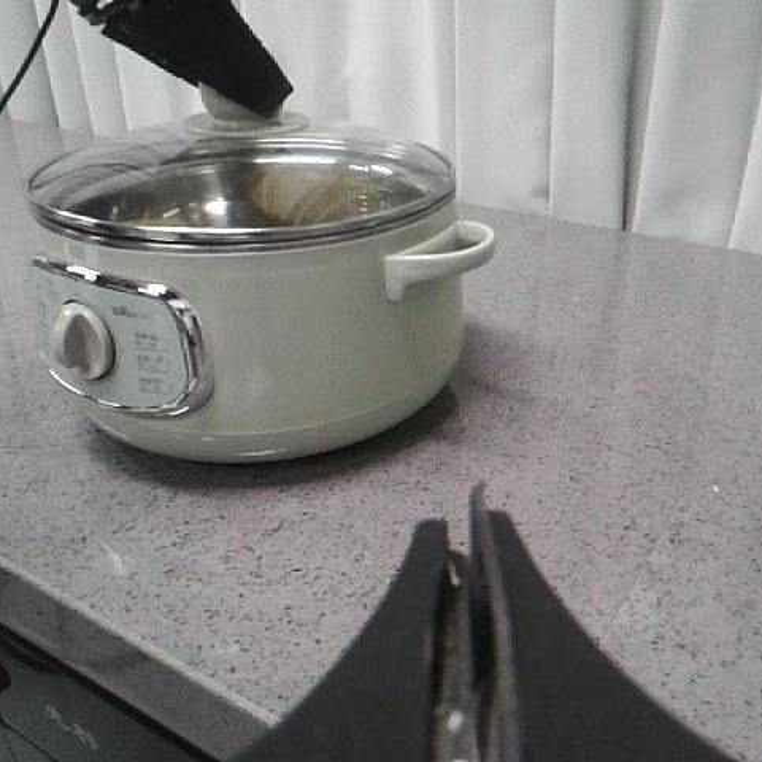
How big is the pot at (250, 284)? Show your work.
Physical size ≈ 21.5 cm
Opposite edges: (35, 300), (459, 273)
Size in the image = √((459 - 35)² + (300 - 273)²) = 425 px
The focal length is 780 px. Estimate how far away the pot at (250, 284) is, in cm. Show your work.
Distance = focal length · physical size / size in the image = 780 · 21.5 / 425 = 39.5 cm
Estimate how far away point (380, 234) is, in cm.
38.4
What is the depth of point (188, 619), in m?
0.34
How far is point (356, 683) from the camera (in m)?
0.07
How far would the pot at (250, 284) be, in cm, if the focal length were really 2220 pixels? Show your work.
Distance = focal length · physical size / size in the image = 2220 · 21.5 / 425 = 112.3 cm
